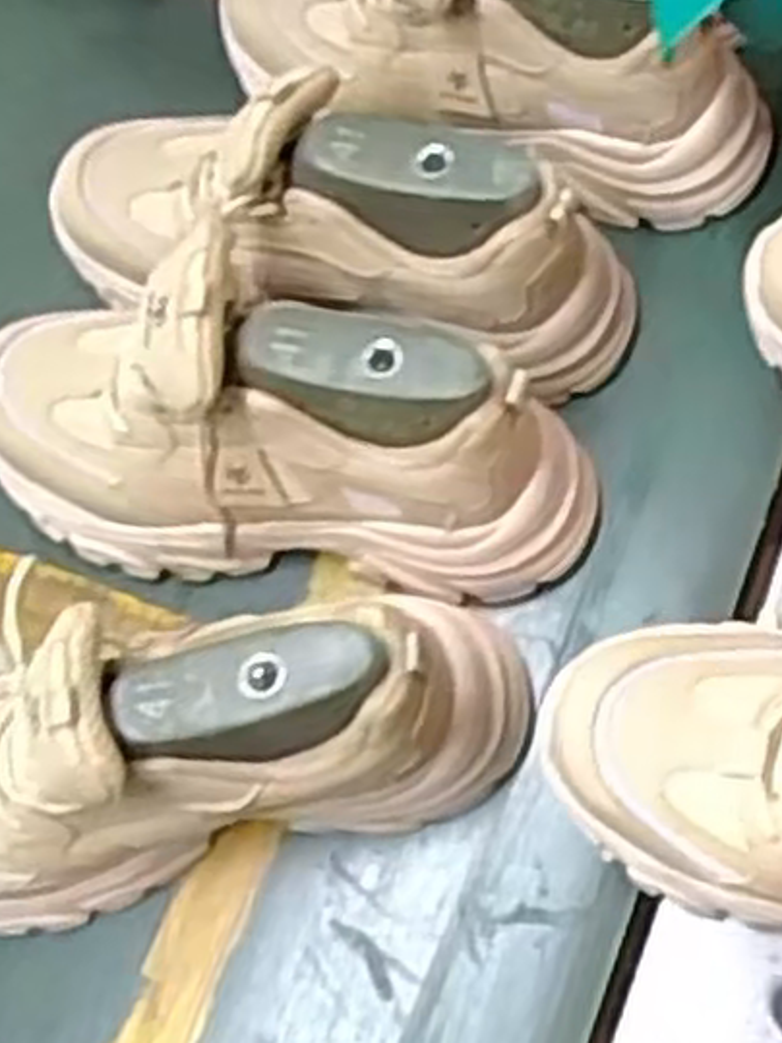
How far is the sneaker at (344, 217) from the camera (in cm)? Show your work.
Opposite edges: (58, 162), (638, 294)
Physical size across the line of sight ~ 28.6 cm
Size in pixels = sqrt((638 - 58)**2 + (294 - 162)**2) = 595 px
Focal length ~ 1450 px
Depth = focal length * physical size / size in pixels = 1450 * 28.6 / 595 = 69.7 cm
